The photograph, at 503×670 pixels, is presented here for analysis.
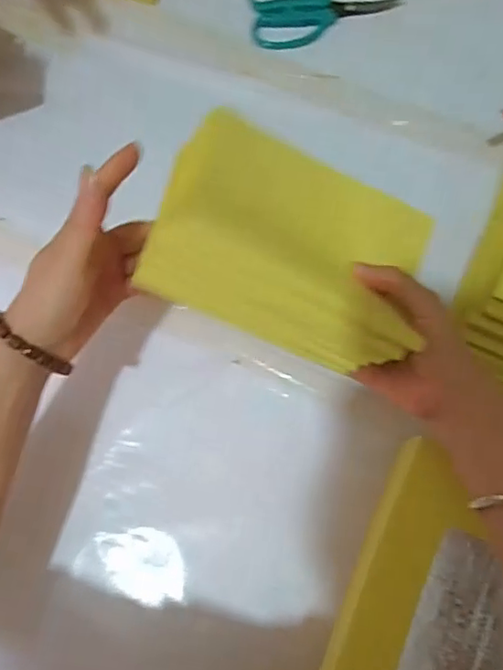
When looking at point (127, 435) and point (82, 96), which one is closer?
point (127, 435)

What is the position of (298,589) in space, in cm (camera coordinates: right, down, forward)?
(3.7, 19.8, 43.2)

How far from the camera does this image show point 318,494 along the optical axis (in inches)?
17.85

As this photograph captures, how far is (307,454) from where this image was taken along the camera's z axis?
460 mm

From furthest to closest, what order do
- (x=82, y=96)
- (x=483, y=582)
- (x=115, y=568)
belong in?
1. (x=82, y=96)
2. (x=115, y=568)
3. (x=483, y=582)

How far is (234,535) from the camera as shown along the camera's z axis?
1.484 ft

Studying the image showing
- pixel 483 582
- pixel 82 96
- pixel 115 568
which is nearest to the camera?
pixel 483 582

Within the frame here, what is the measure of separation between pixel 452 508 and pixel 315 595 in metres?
0.130

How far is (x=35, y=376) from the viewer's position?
1.088 ft

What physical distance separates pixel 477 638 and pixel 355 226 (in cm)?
27.8

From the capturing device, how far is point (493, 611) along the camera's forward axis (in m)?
0.365

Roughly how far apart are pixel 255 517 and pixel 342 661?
5.06 inches

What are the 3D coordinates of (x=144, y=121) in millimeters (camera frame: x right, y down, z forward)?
(-108, -216, 566)

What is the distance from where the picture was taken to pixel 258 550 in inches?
17.60

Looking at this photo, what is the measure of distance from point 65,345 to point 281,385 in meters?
0.197

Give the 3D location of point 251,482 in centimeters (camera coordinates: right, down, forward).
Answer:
(0.0, 12.3, 46.3)

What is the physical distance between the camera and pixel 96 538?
437 millimetres

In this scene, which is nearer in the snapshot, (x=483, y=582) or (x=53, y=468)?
(x=483, y=582)

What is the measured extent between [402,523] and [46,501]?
10.73 inches

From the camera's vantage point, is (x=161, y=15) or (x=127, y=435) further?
(x=161, y=15)

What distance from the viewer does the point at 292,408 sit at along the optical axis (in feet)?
1.534

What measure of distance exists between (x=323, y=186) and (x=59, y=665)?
0.383m

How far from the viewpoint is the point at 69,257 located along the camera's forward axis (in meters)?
0.317
